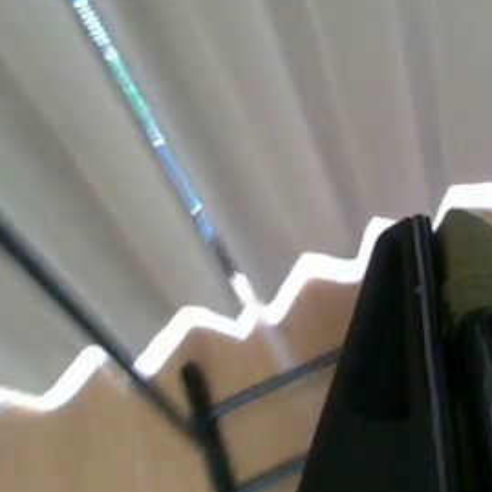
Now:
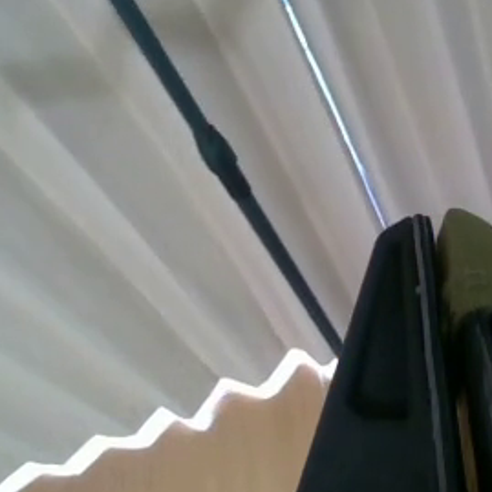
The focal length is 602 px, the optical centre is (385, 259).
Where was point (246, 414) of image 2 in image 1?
[24, 431]
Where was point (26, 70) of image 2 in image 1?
out of view
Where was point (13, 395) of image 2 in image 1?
out of view
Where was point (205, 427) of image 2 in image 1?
out of view
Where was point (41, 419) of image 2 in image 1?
out of view
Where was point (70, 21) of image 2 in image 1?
out of view
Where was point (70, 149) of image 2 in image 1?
out of view
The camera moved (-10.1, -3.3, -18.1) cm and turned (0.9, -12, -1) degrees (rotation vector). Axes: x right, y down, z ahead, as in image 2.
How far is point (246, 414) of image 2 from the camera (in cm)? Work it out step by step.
In image 1: (24, 431)
Lens distortion: small
With the camera's turn undone = (24, 431) rotated by (-0.9, 12, 1) degrees = (175, 420)
Disparity in x = 175 - 246 = -71 px
Pixels from centre = 175 - 385 = -210 px
Depth = (focal length * move right - pixels from centre * move ahead) / disparity = (602 * (-10.1) - (-210) * (-18.1)) / (-71) = (-6080.2 - 3801) / (-71) = -9881.2 / (-71) = 139.2 cm
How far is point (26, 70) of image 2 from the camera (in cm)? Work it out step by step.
In image 1: out of view, so can't triangulate
Estimated depth ≈ 79.8 cm
